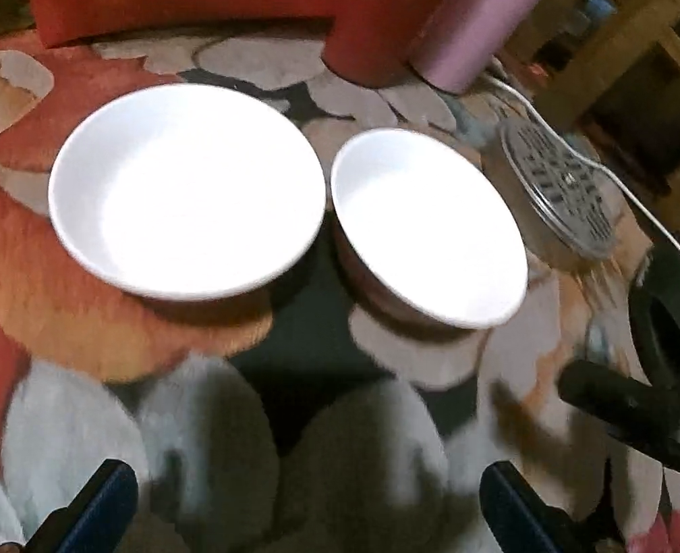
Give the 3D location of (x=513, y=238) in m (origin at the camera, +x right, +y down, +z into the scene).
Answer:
(0.094, -0.023, 0.212)

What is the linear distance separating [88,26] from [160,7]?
5.4cm

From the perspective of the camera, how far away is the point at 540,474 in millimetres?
206

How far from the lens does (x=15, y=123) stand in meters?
0.180

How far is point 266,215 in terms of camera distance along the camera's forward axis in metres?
0.172

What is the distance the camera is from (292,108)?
0.858 feet

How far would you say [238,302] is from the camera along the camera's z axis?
18.4cm

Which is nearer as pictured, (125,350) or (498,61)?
(125,350)

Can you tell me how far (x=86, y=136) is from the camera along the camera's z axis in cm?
14.2

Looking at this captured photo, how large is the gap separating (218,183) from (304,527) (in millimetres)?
156

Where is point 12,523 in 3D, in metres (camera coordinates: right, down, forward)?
(-0.128, 0.090, 0.102)

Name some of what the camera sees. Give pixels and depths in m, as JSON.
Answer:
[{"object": "red cylinder", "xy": [375, 32], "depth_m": 0.265}]

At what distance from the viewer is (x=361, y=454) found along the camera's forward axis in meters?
0.173

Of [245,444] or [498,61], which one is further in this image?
[498,61]

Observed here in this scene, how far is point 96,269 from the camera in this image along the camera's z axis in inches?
4.63

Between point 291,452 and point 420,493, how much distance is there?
6.7 cm

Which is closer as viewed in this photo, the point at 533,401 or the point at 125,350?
the point at 125,350

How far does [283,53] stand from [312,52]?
27 mm
